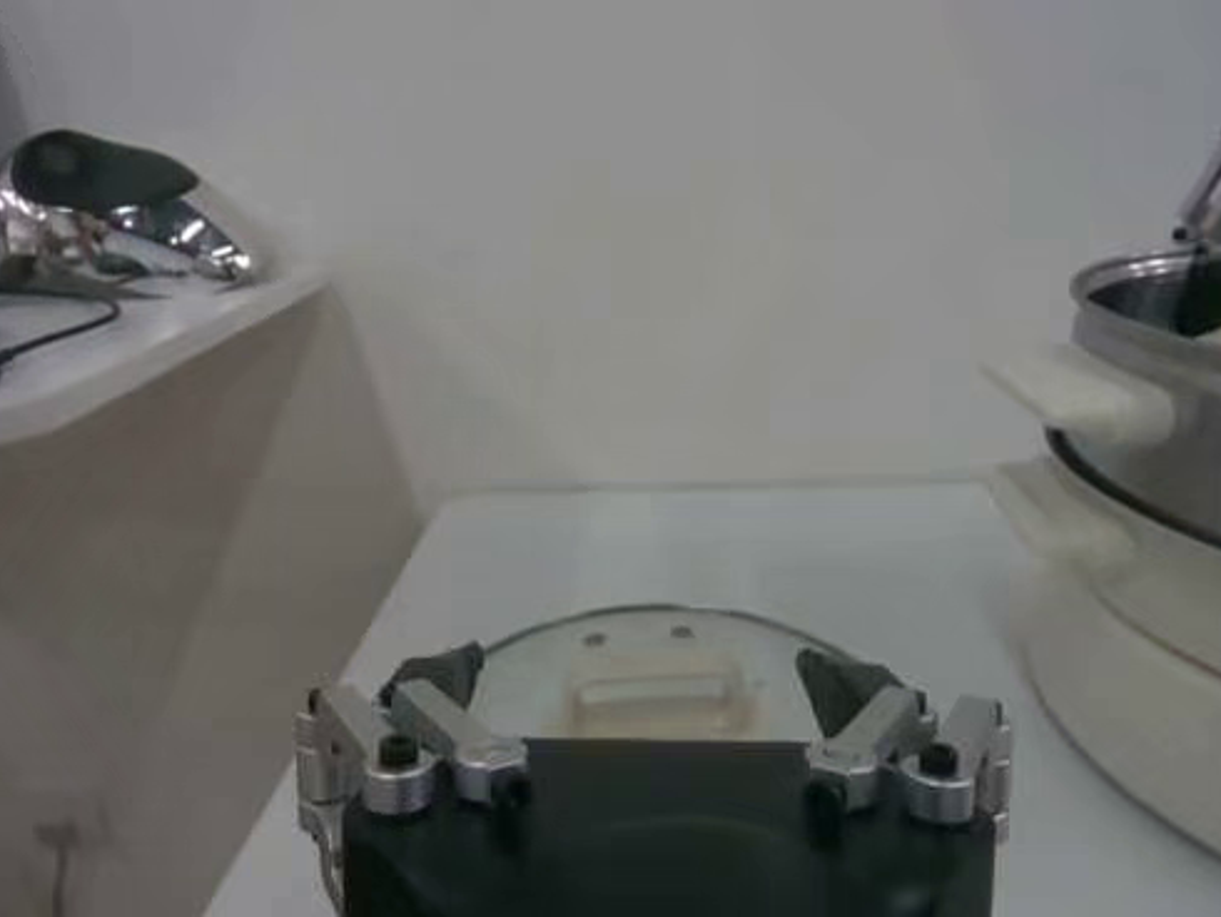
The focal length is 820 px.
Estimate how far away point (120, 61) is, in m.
0.594
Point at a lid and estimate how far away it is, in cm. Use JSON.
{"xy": [651, 669], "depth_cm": 38.7}
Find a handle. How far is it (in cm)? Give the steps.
Pixel: (1085, 397)
Endpoints: (1007, 361), (1167, 436)
Span in the image = sqrt((1167 - 1007)**2 + (436 - 361)**2) = 177 px
Real span ~ 7.1 cm
Depth = focal length * real span / span in the image = 820 * 7.1 / 177 = 32.9 cm
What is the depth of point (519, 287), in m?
0.639
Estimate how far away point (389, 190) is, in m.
0.617
